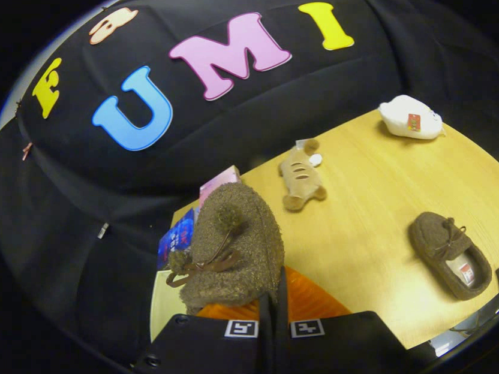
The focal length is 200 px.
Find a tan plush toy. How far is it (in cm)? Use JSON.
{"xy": [301, 175], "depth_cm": 51.0}
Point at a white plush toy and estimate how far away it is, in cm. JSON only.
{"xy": [411, 118], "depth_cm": 38.3}
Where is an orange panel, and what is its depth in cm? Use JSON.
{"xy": [313, 304], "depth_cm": 8.5}
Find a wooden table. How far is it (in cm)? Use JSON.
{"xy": [367, 229], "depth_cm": 38.2}
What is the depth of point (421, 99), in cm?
68.5
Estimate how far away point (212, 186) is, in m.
0.635
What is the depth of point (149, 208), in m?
0.872
